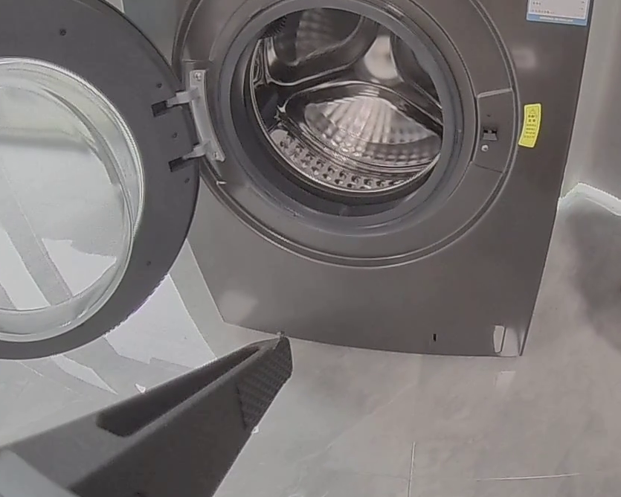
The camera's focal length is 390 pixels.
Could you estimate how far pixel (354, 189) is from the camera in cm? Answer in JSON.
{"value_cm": 60.8}
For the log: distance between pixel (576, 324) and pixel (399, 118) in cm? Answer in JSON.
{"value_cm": 56.9}
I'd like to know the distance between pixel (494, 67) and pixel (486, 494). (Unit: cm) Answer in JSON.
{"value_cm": 60.5}
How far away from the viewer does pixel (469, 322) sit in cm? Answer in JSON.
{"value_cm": 61.7}
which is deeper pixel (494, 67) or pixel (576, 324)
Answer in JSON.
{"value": "pixel (576, 324)"}
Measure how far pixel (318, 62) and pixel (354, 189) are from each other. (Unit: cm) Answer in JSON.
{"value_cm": 29.2}
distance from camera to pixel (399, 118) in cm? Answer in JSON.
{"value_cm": 73.2}
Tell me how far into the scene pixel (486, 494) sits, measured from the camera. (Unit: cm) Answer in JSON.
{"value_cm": 52.0}
